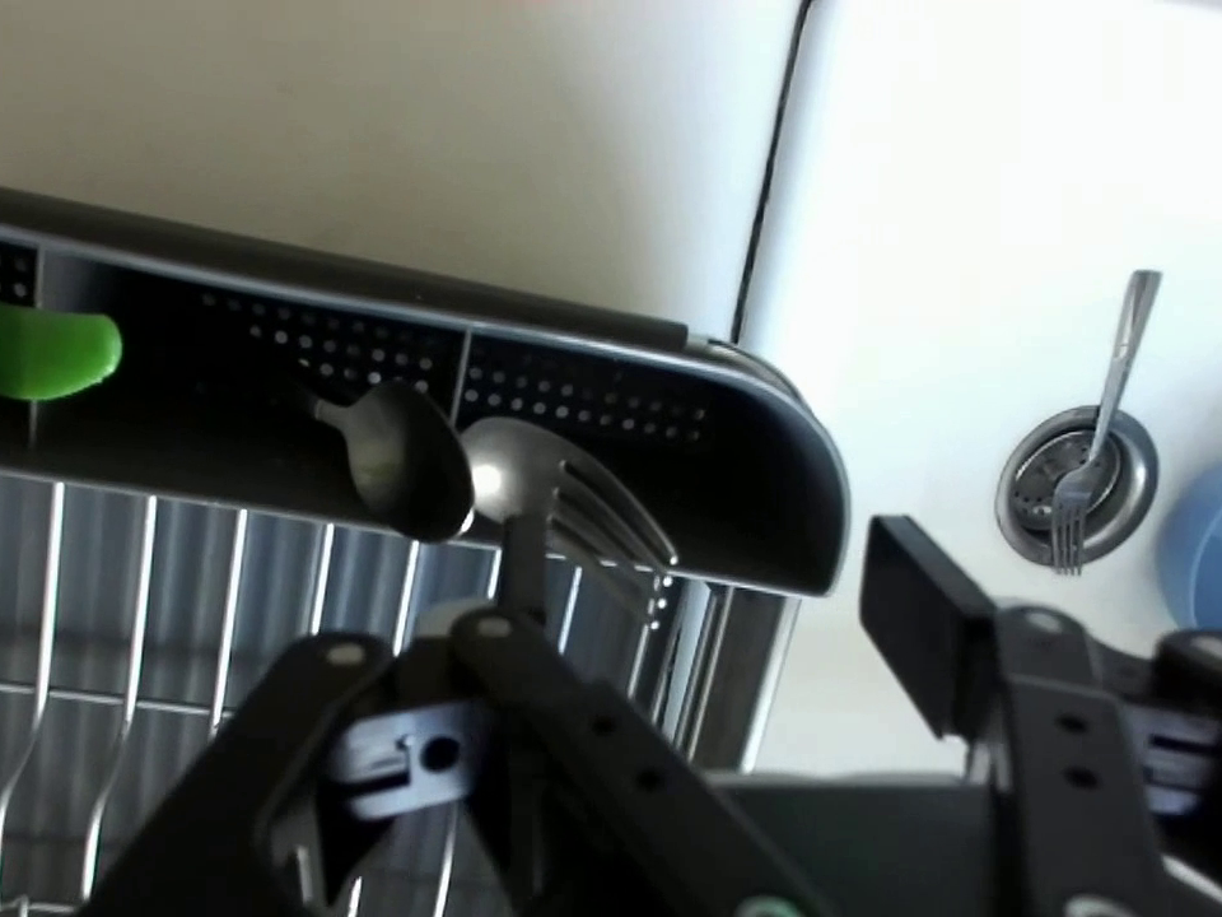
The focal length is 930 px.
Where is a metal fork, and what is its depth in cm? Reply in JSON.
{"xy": [1077, 488], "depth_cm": 62.9}
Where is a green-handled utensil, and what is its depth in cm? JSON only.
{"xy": [42, 354], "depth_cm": 20.3}
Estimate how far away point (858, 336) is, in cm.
57.7
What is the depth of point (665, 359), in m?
0.219
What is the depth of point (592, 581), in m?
0.353
